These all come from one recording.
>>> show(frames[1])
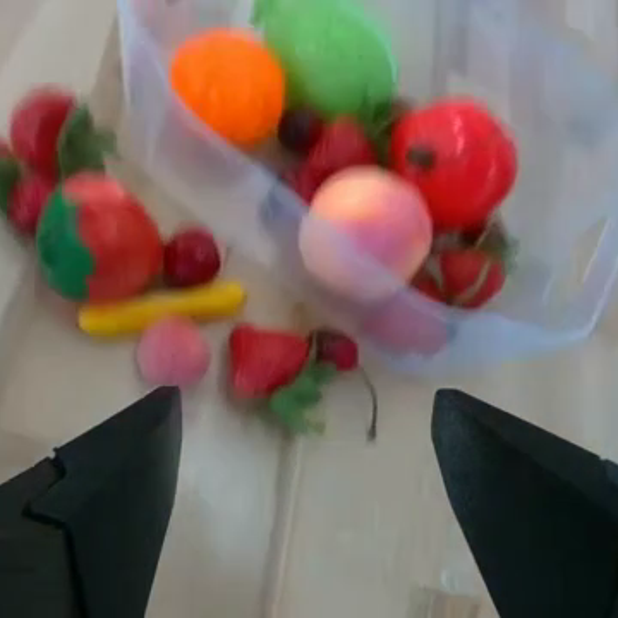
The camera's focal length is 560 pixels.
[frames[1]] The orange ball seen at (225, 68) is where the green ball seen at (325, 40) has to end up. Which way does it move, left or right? left
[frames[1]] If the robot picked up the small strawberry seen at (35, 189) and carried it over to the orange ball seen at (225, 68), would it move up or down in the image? up
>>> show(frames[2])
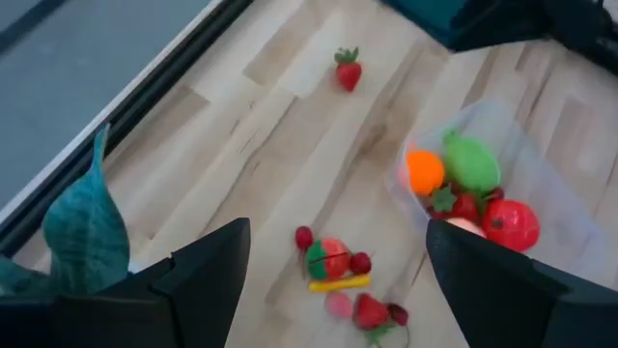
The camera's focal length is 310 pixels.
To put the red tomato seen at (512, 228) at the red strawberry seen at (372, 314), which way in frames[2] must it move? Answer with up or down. down
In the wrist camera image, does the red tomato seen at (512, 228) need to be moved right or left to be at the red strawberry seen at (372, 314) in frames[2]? left
